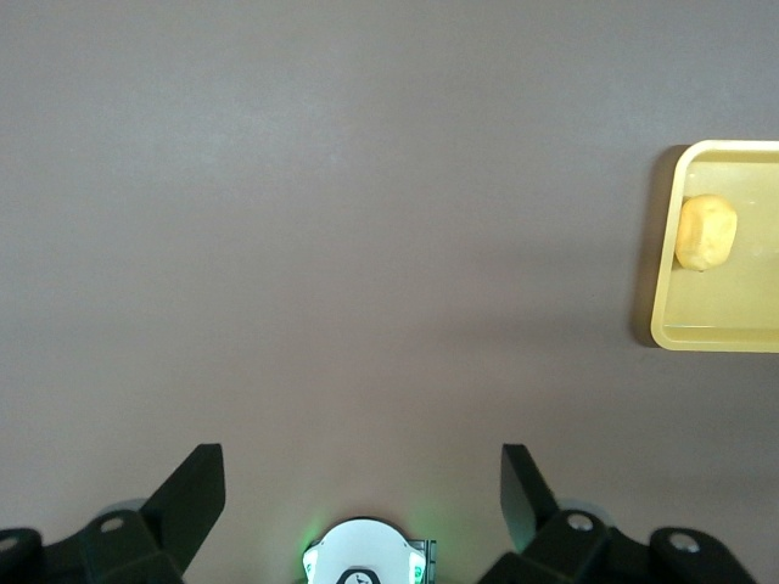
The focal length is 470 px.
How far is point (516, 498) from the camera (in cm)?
13.1
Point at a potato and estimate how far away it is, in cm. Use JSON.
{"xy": [706, 232], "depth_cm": 53.9}
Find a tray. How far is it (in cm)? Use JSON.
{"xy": [717, 331], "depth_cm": 60.3}
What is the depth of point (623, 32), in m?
0.524
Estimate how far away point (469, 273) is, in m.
0.593
